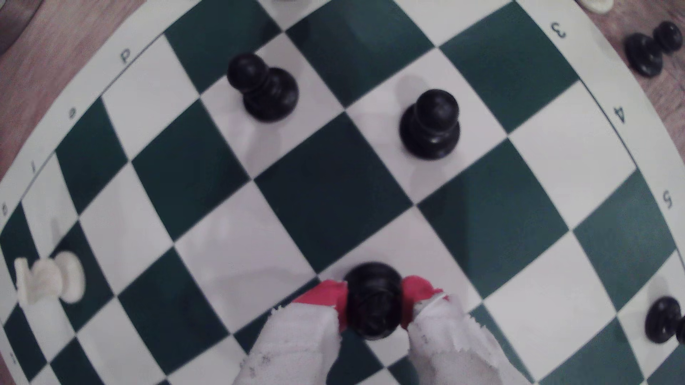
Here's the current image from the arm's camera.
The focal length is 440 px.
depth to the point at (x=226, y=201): 139mm.
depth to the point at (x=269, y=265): 137mm.
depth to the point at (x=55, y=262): 132mm.
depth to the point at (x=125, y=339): 141mm.
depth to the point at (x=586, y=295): 125mm.
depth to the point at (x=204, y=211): 140mm.
